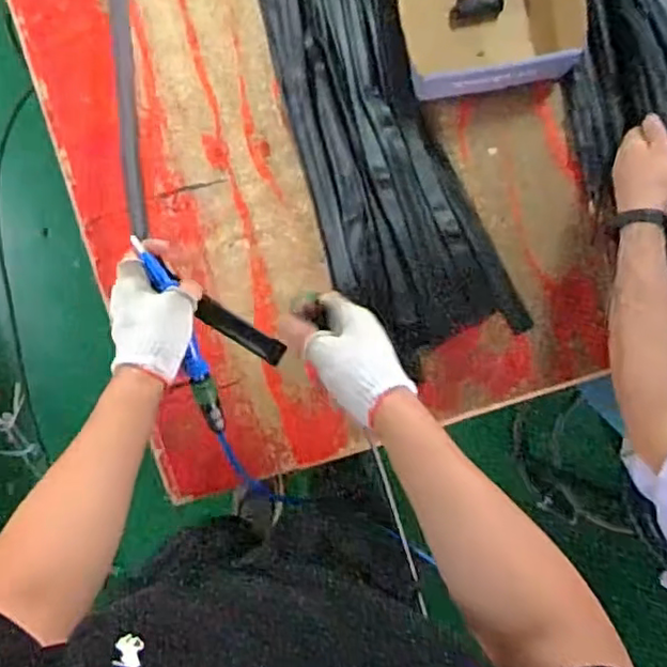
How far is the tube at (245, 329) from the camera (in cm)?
68.7
